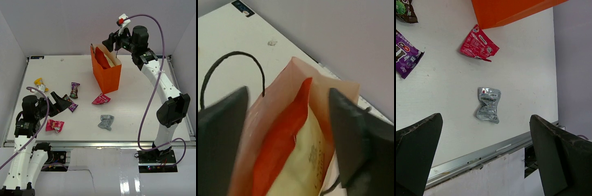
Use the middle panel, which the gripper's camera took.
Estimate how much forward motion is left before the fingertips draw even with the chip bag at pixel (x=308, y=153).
Approx. 0.7 cm
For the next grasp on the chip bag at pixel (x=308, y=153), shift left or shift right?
Right
